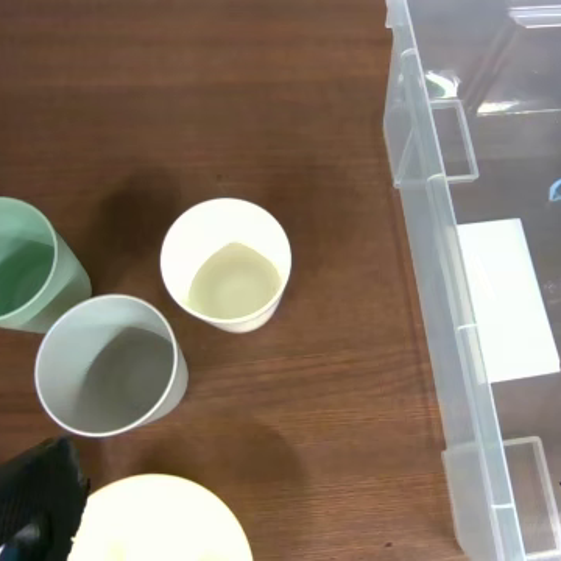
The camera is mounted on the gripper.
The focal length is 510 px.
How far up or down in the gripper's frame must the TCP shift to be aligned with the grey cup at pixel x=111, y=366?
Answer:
For the arm to point straight at the grey cup at pixel x=111, y=366, its up/down shift in the gripper's frame is 133 mm down.
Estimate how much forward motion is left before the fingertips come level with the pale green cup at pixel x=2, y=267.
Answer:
About 245 mm.
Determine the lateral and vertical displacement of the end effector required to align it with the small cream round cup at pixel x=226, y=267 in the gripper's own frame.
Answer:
The gripper should go 77 mm to the left and 82 mm down.
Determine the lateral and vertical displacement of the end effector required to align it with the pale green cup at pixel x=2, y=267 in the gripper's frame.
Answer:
The in-plane displacement from the gripper axis to the pale green cup at pixel x=2, y=267 amounts to 227 mm to the left and 71 mm down.
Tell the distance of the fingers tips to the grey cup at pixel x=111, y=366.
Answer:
My estimate: 293 mm.
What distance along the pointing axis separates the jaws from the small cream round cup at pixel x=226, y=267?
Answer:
268 mm.
